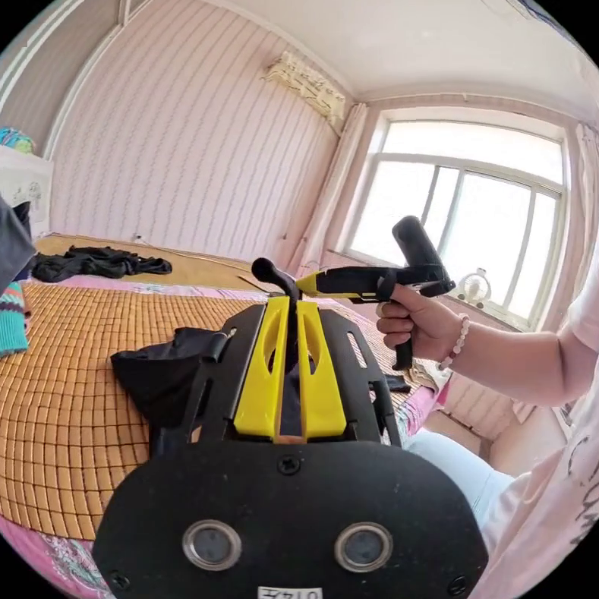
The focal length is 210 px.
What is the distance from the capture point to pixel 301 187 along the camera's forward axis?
225.1cm

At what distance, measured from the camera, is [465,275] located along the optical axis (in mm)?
1475

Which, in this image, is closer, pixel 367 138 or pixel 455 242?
pixel 455 242

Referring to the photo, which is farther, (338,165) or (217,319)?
(338,165)

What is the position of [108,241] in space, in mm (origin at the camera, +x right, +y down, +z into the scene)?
(-1489, -446, 1234)

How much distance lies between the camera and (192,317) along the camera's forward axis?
0.737m

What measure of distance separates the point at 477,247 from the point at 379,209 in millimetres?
1152

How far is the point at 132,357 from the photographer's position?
0.397 metres

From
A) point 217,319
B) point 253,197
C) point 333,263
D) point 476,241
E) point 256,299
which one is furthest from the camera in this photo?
point 333,263

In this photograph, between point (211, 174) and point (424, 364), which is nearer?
point (424, 364)

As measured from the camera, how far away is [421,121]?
1.779m

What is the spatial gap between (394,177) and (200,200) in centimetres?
209.3

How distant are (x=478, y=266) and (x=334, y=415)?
206.3 cm

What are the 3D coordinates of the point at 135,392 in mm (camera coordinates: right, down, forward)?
(-333, 189, 335)

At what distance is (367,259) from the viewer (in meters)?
2.214

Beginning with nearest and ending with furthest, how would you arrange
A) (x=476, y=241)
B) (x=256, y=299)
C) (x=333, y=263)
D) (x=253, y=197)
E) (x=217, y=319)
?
(x=217, y=319) < (x=256, y=299) < (x=476, y=241) < (x=253, y=197) < (x=333, y=263)

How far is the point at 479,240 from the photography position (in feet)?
4.689

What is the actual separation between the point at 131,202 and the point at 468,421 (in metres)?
3.345

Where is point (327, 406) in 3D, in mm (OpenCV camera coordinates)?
(10, 36, 67)

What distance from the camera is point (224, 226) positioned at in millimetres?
1919

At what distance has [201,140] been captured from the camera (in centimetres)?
144.1

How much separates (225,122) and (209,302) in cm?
172.9

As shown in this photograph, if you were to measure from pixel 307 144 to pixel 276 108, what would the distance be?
1.768ft
